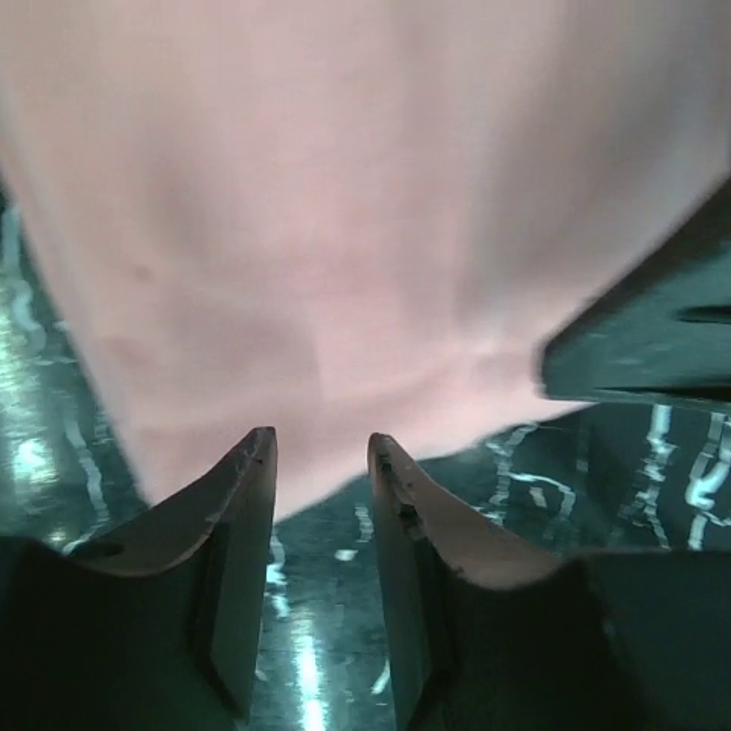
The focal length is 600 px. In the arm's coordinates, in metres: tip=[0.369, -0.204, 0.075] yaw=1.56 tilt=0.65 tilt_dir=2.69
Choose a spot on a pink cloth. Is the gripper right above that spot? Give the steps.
Pink cloth: pixel (319, 221)
Going straight down, the gripper lands at: (266, 376)
Error right in the image ≈ 0.017 m
Error up in the image ≈ 0.053 m
Image right, in the arm's axes = (cos(yaw), sin(yaw)) = (cos(1.56), sin(1.56)) = (0.011, 1.000)
Image up, in the arm's axes = (-sin(yaw), cos(yaw)) = (-1.000, 0.011)
Move = error right * image right + error up * image up = 0.017 * (0.011, 1.000) + 0.053 * (-1.000, 0.011) = (-0.053, 0.018) m
Goal = tip + move = (0.369, -0.204) + (-0.053, 0.018) = (0.316, -0.186) m
Length of the move = sqrt((-0.053)^2 + 0.018^2) = 0.056 m
Lined up (within 0.02 m)? 0.056 >= 0.02, so no
